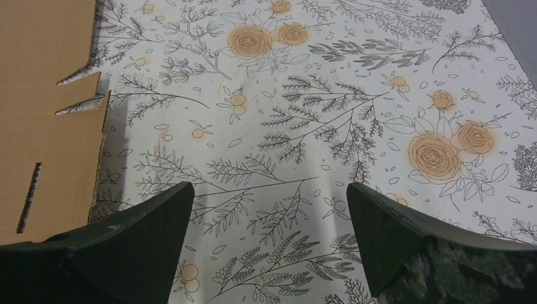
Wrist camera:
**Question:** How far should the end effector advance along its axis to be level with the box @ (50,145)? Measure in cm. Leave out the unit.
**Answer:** 4.9

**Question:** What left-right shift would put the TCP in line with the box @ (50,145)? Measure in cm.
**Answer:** left 15.9

